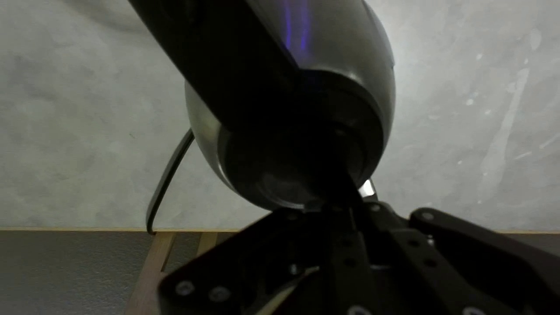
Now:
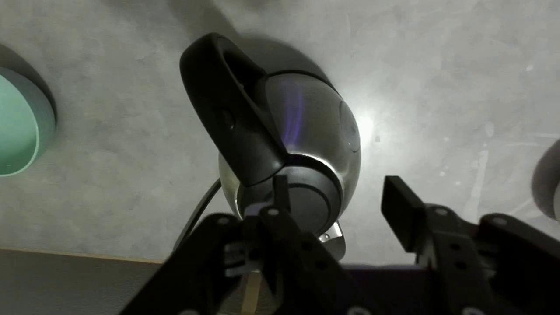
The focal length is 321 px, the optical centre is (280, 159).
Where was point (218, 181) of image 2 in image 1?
[191, 131]
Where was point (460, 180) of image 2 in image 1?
[490, 108]
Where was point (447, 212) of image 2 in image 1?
on the gripper
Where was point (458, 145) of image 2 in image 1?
[493, 64]
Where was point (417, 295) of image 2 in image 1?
on the gripper
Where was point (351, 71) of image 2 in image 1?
out of view
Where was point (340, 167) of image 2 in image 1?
[380, 90]
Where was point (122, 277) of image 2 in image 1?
[91, 250]
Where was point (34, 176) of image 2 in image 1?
out of view
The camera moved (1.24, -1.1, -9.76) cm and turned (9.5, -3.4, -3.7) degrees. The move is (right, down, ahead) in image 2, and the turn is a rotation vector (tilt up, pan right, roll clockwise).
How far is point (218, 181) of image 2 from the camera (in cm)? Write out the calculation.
Match in image 1: (191, 131)
Lens distortion: small
Corrected for the turn = (191, 131) rotated by (-9.5, 3.4, 3.7) degrees = (212, 179)
Shift in x = 212 - 218 = -6 px, too small to triangulate
Estimated depth ≈ 49.0 cm
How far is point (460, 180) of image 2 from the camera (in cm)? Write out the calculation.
Match in image 1: (490, 108)
Lens distortion: small
Corrected for the turn = (490, 108) rotated by (-9.5, 3.4, 3.7) degrees = (517, 175)
Shift in x = 517 - 460 = 57 px
Pixels from centre = 517 - 280 = 237 px
Depth = (focal length · move right - pixels from centre · move ahead) / shift = (321 · 1.24 - 237 · (-9.76)) / 57 = (398.04 - (-2313.12)) / 57 = 2711.16 / 57 = 47.6 cm
